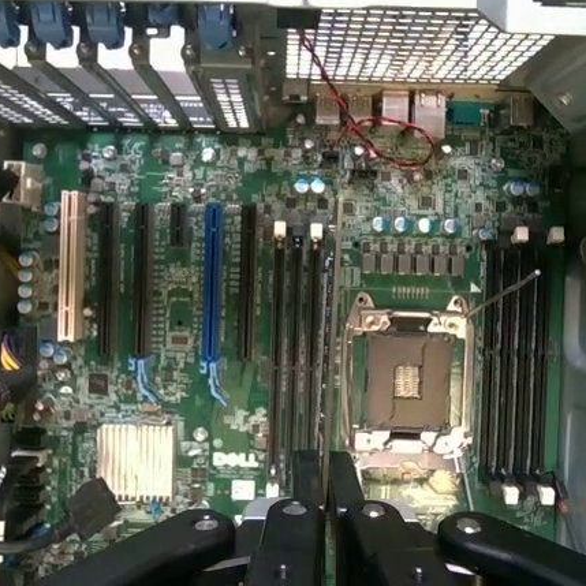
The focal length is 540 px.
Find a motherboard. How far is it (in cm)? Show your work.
Location: (242, 299)
Edge pixels: (38, 350), (560, 315)
Span in pixels = √((560 - 38)² + (350 - 315)²) = 523 px
Real span ≈ 30.8 cm
Depth = focal length × real span / span in pixels = 540 × 30.8 / 523 = 31.8 cm
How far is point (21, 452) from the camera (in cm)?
31.3
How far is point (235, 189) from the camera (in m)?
0.319
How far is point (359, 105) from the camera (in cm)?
30.3
